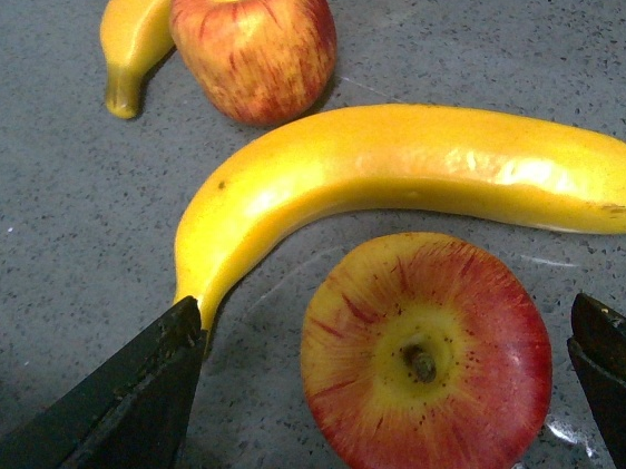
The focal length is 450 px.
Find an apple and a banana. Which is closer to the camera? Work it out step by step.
Apple: at (428, 365), depth ≈ 10.5 cm
Banana: at (501, 167), depth ≈ 15.0 cm
Depths: 10.5 < 15.0
Closer: apple
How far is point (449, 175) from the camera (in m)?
0.153
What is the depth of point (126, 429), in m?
0.066
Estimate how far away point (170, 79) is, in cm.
25.0
